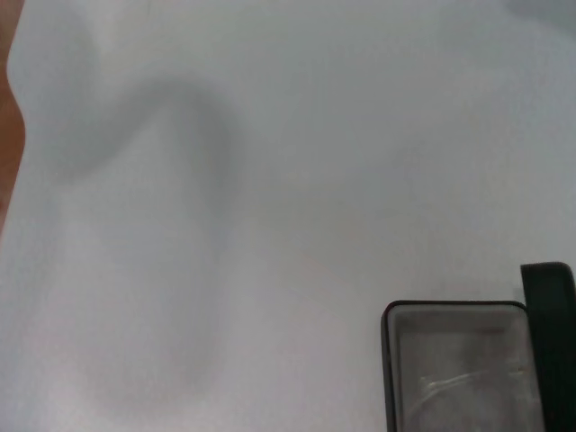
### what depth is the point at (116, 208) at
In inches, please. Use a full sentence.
The z-distance from the camera to the point at (116, 208) is 11.6 in.

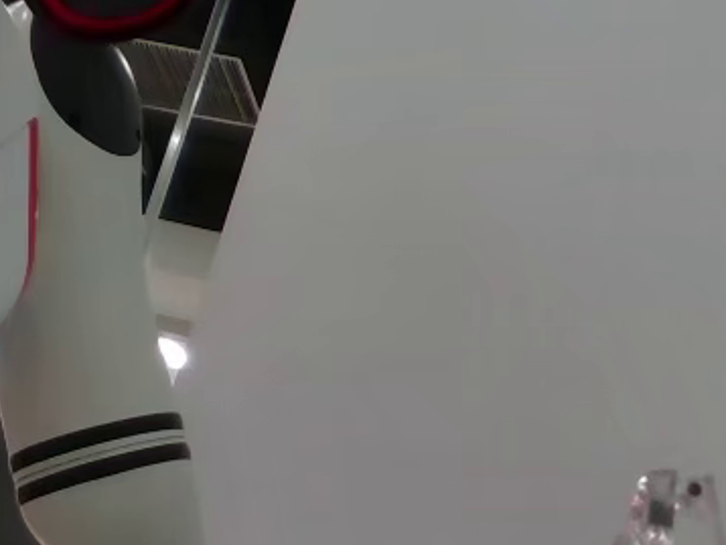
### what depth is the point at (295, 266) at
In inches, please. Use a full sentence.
The z-distance from the camera to the point at (295, 266) is 32.9 in.

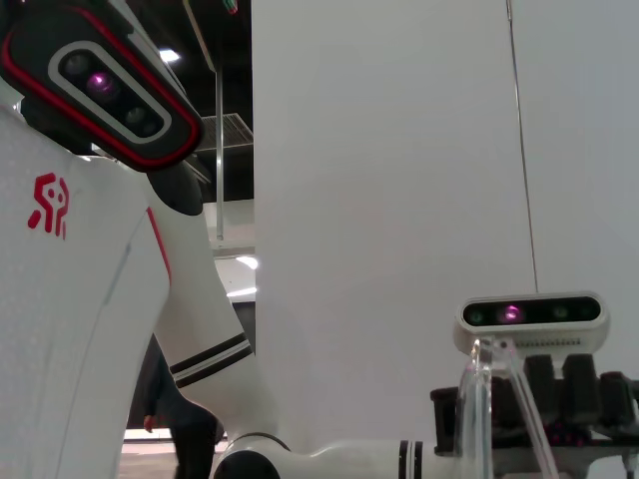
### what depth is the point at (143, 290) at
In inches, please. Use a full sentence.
The z-distance from the camera to the point at (143, 290) is 14.9 in.

